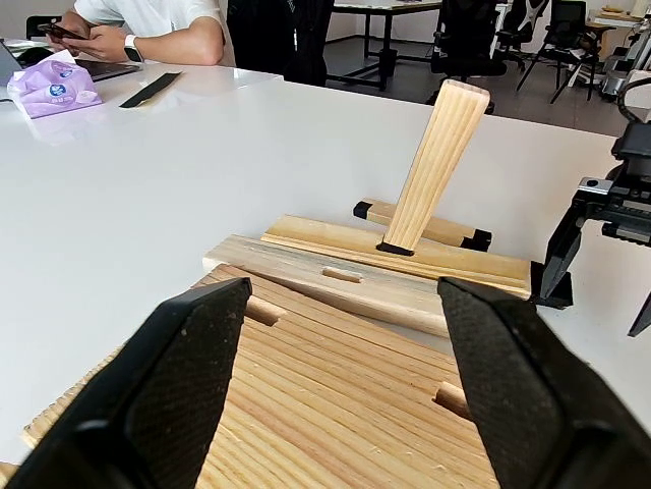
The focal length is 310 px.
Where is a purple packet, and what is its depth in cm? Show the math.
Position in the image: (53, 87)
Opposite edges: (18, 106), (87, 74)
Span in pixels = sqrt((87 - 18)^2 + (106 - 74)^2) = 76 px
Physical span: about 12.2 cm
Distance = focal length * physical span / span in pixels = 310 * 12.2 / 76 = 49.8 cm
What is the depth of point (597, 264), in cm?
26.8
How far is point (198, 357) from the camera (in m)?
0.067
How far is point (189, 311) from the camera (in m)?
0.067
